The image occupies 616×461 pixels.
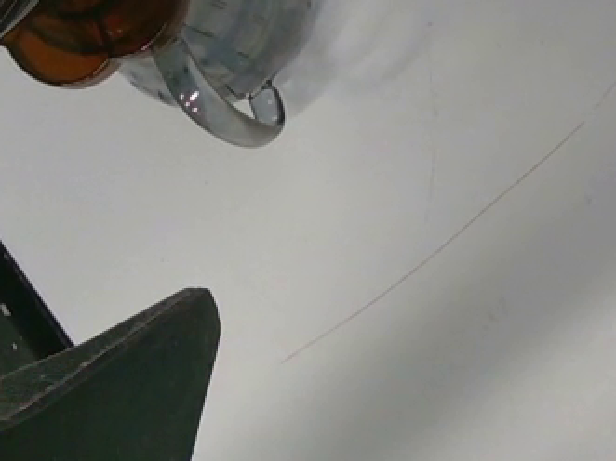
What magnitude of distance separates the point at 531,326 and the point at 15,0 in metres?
0.237

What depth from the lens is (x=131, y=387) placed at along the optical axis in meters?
0.114

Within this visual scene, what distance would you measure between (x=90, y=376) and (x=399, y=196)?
0.248 metres

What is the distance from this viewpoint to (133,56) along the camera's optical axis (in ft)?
0.886

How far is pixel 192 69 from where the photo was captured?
0.279 meters

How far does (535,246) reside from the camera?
31.6 cm

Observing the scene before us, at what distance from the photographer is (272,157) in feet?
1.181

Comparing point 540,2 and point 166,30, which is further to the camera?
point 540,2

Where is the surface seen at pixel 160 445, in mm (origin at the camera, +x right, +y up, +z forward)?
(-24, -35, 125)

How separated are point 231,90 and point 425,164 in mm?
91

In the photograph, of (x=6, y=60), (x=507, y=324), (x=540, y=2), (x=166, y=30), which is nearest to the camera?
(x=166, y=30)

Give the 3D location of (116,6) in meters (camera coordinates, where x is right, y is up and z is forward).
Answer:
(-0.066, 0.079, 0.267)

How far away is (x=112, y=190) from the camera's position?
0.396m

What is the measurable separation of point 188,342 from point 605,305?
0.745ft

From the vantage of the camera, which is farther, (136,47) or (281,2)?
(281,2)

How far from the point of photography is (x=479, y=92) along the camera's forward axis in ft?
1.042

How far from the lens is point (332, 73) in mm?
343

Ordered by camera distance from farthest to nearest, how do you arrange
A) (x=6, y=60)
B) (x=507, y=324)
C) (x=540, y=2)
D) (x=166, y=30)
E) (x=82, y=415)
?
1. (x=6, y=60)
2. (x=507, y=324)
3. (x=540, y=2)
4. (x=166, y=30)
5. (x=82, y=415)

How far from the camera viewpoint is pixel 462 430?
339mm

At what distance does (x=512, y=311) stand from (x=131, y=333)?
0.774 ft

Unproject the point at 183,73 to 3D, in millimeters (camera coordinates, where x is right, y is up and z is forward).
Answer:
(-45, 58, 278)

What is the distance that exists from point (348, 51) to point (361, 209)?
74mm

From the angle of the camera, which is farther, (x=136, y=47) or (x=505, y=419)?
(x=505, y=419)
